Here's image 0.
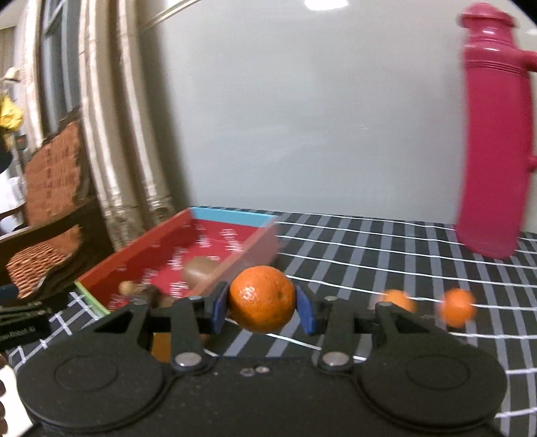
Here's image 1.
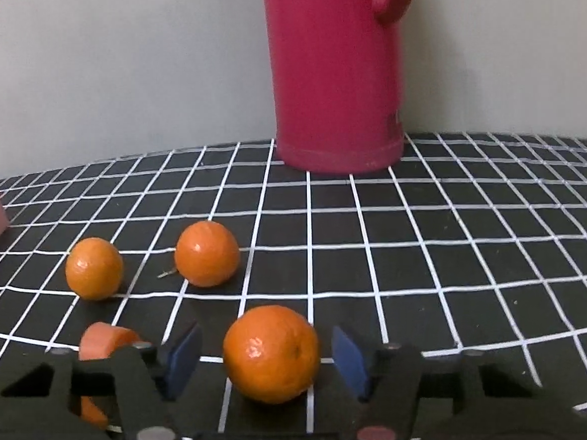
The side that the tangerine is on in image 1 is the left.
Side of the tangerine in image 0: right.
